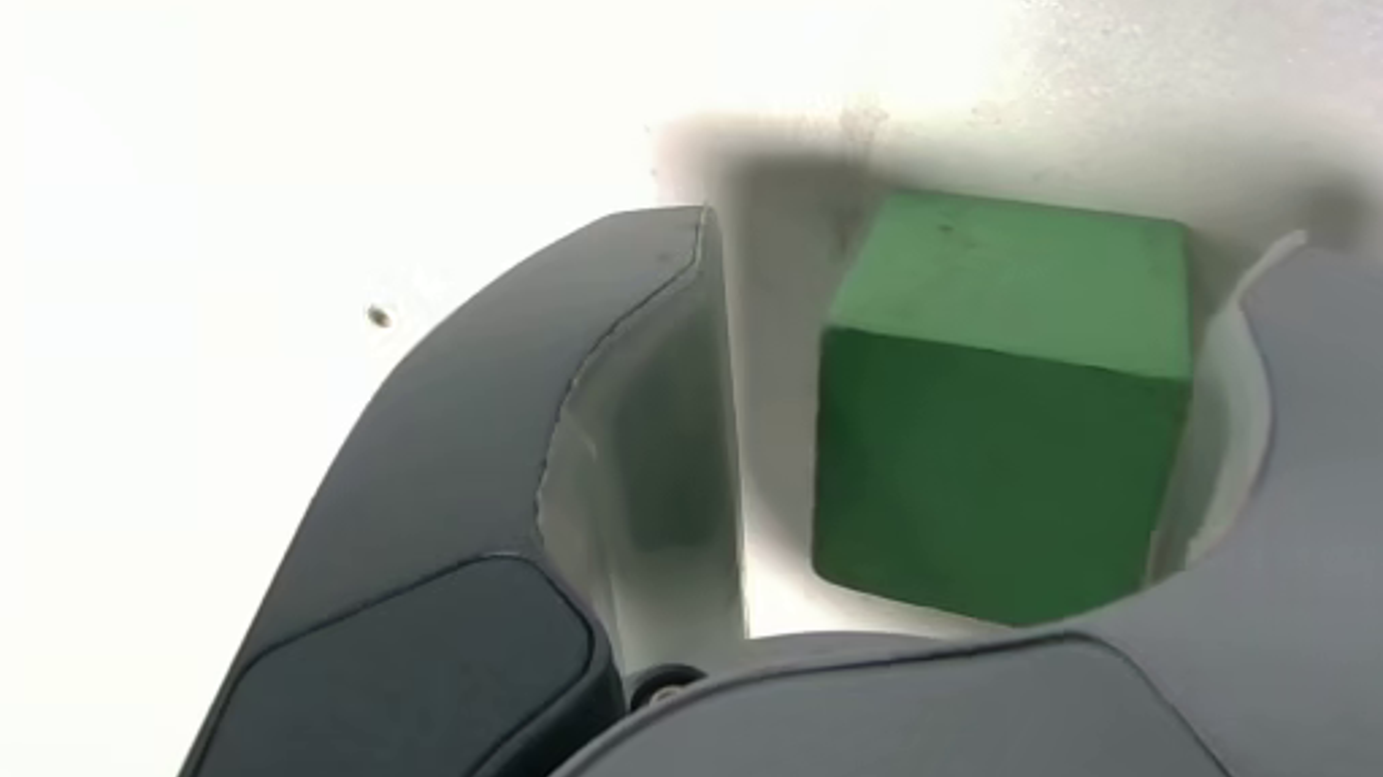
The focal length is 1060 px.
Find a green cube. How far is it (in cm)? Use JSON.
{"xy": [1008, 339], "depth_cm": 11.3}
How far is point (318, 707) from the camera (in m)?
0.066
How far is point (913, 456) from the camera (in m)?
0.120
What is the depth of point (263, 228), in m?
0.201
